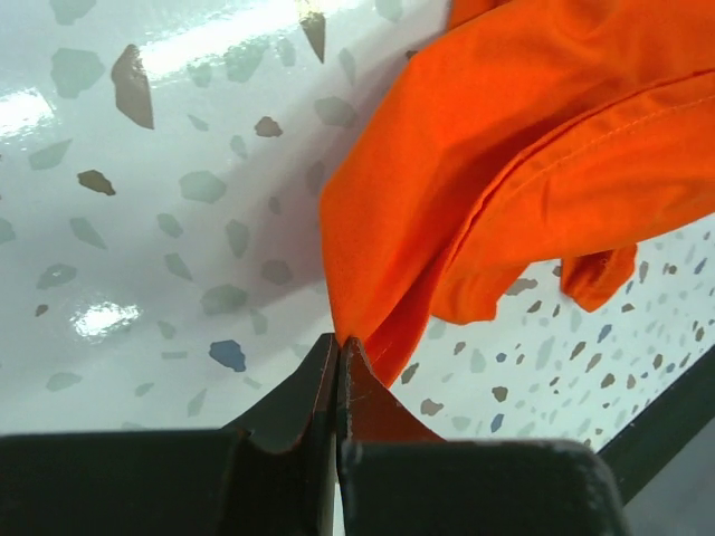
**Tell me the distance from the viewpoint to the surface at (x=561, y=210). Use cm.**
23.2

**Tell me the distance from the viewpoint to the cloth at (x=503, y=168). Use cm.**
21.2

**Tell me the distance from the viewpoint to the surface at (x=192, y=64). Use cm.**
16.1

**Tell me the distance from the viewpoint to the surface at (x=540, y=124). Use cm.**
22.2

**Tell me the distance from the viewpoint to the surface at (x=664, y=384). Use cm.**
44.1

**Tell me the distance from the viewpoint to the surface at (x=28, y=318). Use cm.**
16.0

